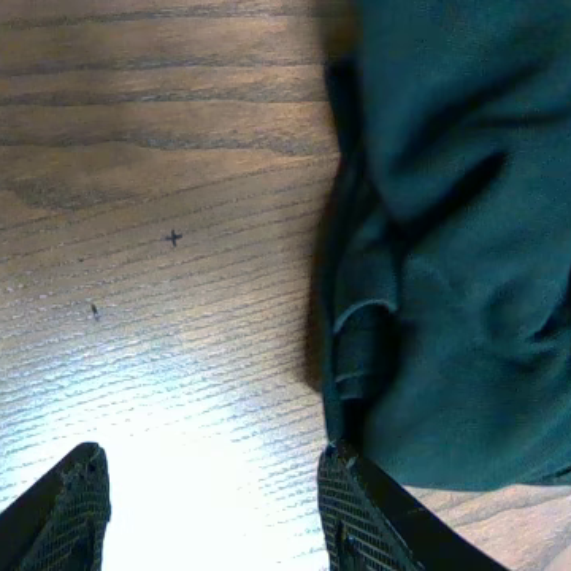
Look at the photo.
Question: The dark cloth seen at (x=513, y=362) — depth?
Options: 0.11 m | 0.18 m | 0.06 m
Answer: 0.18 m

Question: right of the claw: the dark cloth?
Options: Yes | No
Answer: Yes

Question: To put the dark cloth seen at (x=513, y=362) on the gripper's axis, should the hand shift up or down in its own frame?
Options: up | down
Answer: down

